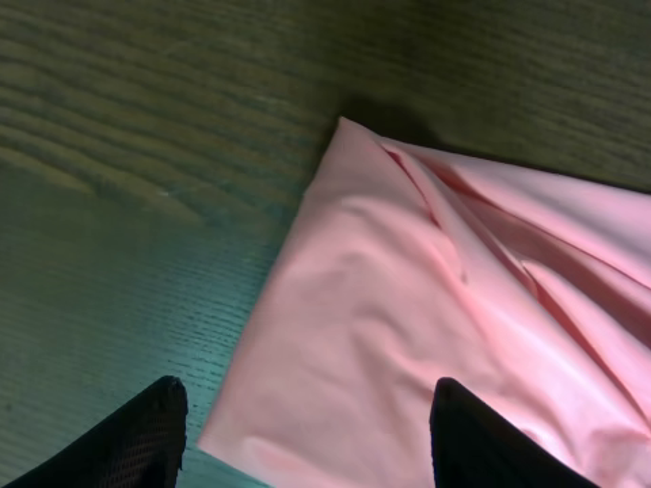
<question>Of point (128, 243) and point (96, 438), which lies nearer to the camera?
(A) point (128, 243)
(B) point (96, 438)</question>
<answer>B</answer>
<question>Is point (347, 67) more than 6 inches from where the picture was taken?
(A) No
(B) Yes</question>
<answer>B</answer>
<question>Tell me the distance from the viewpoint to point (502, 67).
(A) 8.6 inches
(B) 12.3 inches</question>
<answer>A</answer>
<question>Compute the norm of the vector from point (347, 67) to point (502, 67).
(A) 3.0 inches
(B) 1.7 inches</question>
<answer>A</answer>
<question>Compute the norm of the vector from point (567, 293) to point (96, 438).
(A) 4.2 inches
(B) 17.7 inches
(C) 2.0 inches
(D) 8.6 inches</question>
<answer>D</answer>
